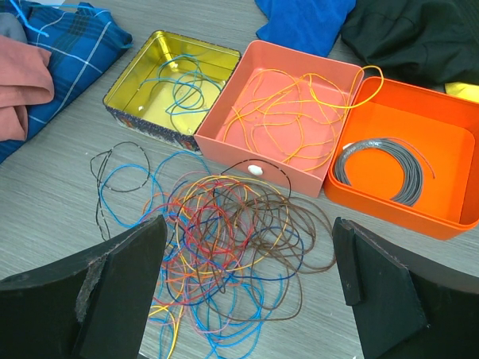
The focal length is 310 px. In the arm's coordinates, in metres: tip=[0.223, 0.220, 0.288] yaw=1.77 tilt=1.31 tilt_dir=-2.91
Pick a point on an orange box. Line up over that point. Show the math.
Orange box: at (469, 166)
Spot straight below the gripper: (276, 294)
Gap right in the picture ≈ 0.278 m
Gap up in the picture ≈ 0.170 m
Picture right, in the arm's axes = (cos(yaw), sin(yaw)) = (cos(1.77), sin(1.77)) = (-0.198, 0.980)
Picture up, in the arm's axes = (-sin(yaw), cos(yaw)) = (-0.980, -0.198)
Move = gap right × picture right + gap up × picture up = 0.278 × (-0.198, 0.980) + 0.170 × (-0.980, -0.198) = (-0.222, 0.239) m
New position = tip + move = (0.223, 0.220) + (-0.222, 0.239) = (0.001, 0.459) m
Length of the move = √((-0.222)² + 0.239²) = 0.326 m
Lined up before the move (within 0.02 m)? 0.326 ≥ 0.02, so no
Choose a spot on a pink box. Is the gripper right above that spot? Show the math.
Pink box: at (237, 103)
Spot straight below the gripper: (276, 294)
Gap right in the picture ≈ -0.056 m
Gap up in the picture ≈ 0.298 m
Picture right, in the arm's axes = (cos(yaw), sin(yaw)) = (cos(1.77), sin(1.77)) = (-0.198, 0.980)
Picture up, in the arm's axes = (-sin(yaw), cos(yaw)) = (-0.980, -0.198)
Move = gap right × picture right + gap up × picture up = -0.056 × (-0.198, 0.980) + 0.298 × (-0.980, -0.198) = (-0.281, -0.114) m
New position = tip + move = (0.223, 0.220) + (-0.281, -0.114) = (-0.058, 0.106) m
Length of the move = √((-0.281)² + (-0.114)²) = 0.303 m
Lined up (within 0.02 m)? 0.303 ≥ 0.02, so no
